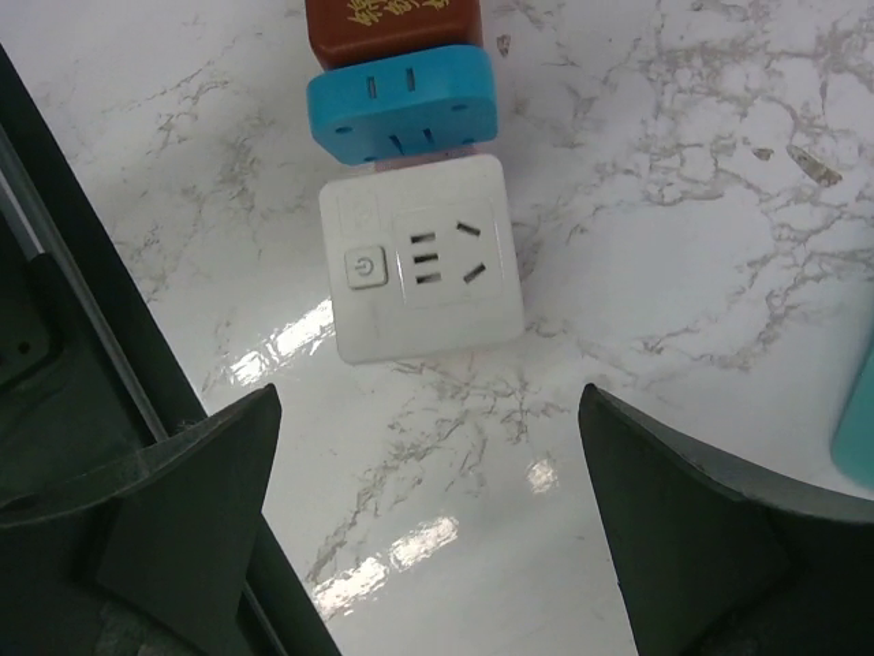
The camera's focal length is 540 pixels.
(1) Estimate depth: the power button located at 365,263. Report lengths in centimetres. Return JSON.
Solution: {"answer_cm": 16.5}
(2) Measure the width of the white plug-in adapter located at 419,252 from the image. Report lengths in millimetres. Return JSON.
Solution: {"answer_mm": 57}
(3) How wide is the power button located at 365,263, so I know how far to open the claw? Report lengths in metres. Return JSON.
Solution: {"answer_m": 0.013}
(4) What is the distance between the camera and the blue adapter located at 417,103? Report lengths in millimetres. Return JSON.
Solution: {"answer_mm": 167}
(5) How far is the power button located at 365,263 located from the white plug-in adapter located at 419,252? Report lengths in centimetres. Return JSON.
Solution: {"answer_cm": 1.7}
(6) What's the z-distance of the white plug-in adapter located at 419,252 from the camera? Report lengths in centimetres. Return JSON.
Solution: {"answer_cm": 16.4}
